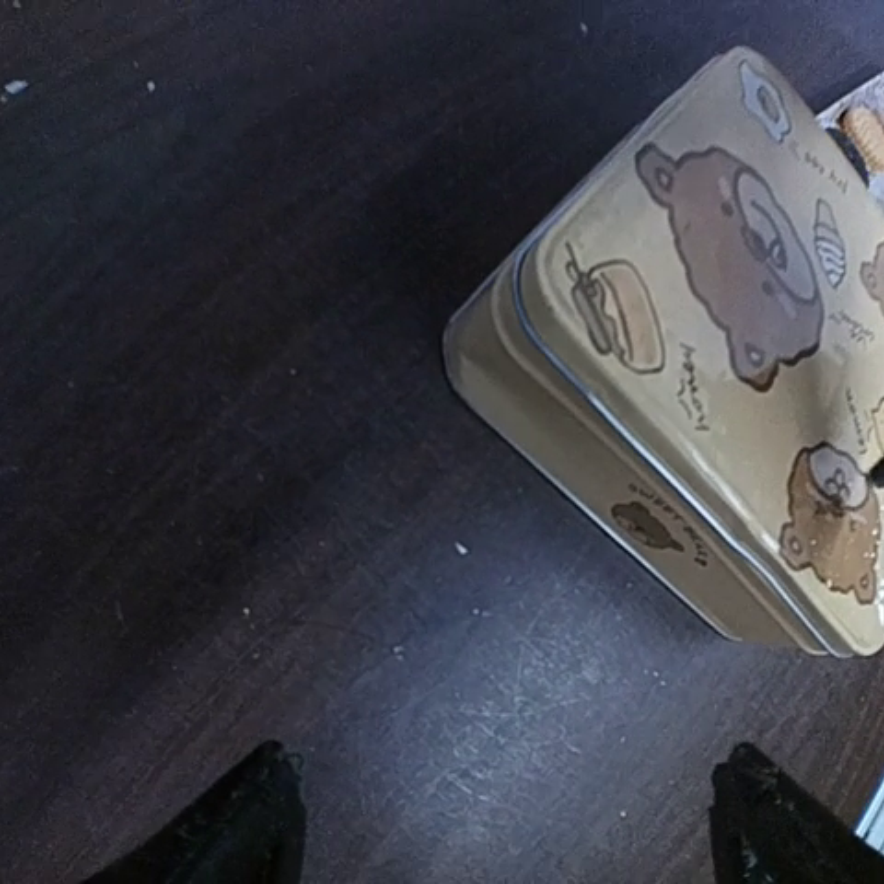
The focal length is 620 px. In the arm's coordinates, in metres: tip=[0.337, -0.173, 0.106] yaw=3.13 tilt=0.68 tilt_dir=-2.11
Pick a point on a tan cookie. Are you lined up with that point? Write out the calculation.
Tan cookie: at (860, 124)
Spot straight below the gripper: (387, 673)
Error right in the picture ≈ 0.286 m
Error up in the picture ≈ 0.310 m
Picture right, in the arm's axes = (cos(yaw), sin(yaw)) = (cos(3.13), sin(3.13)) = (-1.000, 0.012)
Picture up, in the arm's axes = (-sin(yaw), cos(yaw)) = (-0.012, -1.000)
Move = error right · picture right + error up · picture up = 0.286 · (-1.000, 0.012) + 0.310 · (-0.012, -1.000) = (-0.290, -0.307) m
Target = tip + move = (0.337, -0.173) + (-0.290, -0.307) = (0.047, -0.480) m
Length of the move = √((-0.290)² + (-0.307)²) = 0.422 m
Lined up (within 0.02 m)? 0.422 ≥ 0.02, so no
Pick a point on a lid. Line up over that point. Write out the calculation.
Lid: at (721, 286)
Spot straight below the gripper: (387, 673)
Error right in the picture ≈ 0.084 m
Error up in the picture ≈ 0.118 m
Picture right, in the arm's axes = (cos(yaw), sin(yaw)) = (cos(3.13), sin(3.13)) = (-1.000, 0.012)
Picture up, in the arm's axes = (-sin(yaw), cos(yaw)) = (-0.012, -1.000)
Move = error right · picture right + error up · picture up = 0.084 · (-1.000, 0.012) + 0.118 · (-0.012, -1.000) = (-0.085, -0.117) m
Target = tip + move = (0.337, -0.173) + (-0.085, -0.117) = (0.252, -0.290) m
Length of the move = √((-0.085)² + (-0.117)²) = 0.145 m
Already lined up (within 0.02 m)? 0.145 ≥ 0.02, so no
